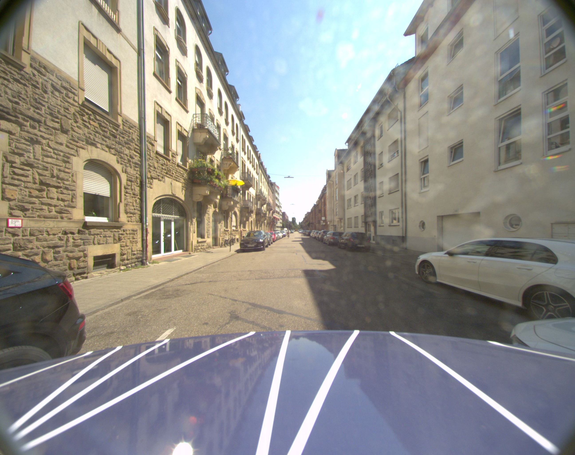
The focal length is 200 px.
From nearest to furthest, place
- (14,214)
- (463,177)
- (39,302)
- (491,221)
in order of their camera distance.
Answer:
(39,302), (14,214), (491,221), (463,177)

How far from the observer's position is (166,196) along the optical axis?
10.4 meters

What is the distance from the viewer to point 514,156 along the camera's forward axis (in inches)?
328

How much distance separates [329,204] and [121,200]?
40940mm

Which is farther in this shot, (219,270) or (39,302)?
(219,270)

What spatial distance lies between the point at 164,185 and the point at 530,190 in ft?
50.1

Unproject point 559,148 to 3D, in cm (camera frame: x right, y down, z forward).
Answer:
(900, -271, 671)

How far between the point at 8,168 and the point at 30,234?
1538 millimetres

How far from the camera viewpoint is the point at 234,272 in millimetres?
8345

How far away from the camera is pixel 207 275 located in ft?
26.1

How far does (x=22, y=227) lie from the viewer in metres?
4.76

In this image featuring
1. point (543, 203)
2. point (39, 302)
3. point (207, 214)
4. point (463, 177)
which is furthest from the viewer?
point (207, 214)

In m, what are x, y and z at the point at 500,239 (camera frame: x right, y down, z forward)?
(8.71, 0.41, 8.32)

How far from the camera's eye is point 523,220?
746 cm

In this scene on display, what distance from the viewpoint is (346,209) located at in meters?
31.3

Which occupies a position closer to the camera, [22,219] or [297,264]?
[22,219]

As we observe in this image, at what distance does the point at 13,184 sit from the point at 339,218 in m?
34.7

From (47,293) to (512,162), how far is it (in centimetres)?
1384

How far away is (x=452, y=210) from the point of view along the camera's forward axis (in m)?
10.8

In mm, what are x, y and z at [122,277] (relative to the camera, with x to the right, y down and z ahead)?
(-5938, 1711, 7221)

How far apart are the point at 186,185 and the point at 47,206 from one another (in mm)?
7413

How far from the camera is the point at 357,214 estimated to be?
2638 cm

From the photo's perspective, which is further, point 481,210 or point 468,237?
point 468,237
